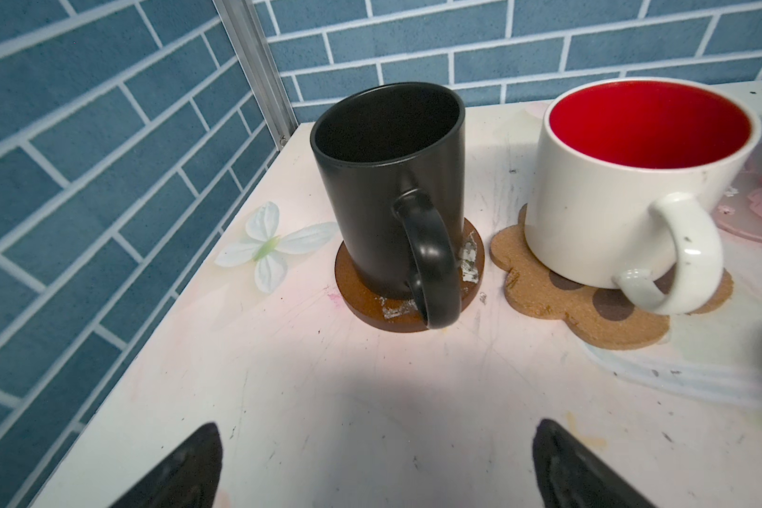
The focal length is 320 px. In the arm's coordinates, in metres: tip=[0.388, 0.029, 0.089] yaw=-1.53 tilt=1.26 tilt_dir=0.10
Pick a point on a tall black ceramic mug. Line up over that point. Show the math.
Tall black ceramic mug: pixel (389, 196)
Where the gripper would land: (402, 491)
Error right in the picture: about 0.011 m, after correcting for the viewing angle (in raw pixels, the point is left of the landing spot)
Error up in the picture: about 0.089 m
Picture right, in the arm's axes = (cos(yaw), sin(yaw)) = (cos(-1.53), sin(-1.53)) = (0.041, -0.999)
Picture up, in the arm's axes = (-sin(yaw), cos(yaw)) = (0.999, 0.041)
Move = error right * picture right + error up * picture up = 0.011 * (0.041, -0.999) + 0.089 * (0.999, 0.041) = (0.089, -0.007) m
New position = tip + move = (0.388, 0.029) + (0.089, -0.007) = (0.477, 0.022) m
Distance to move = sqrt(0.089^2 + (-0.007)^2) = 0.089 m
Lined up to begin with (within 0.02 m)? 0.089 >= 0.02, so no
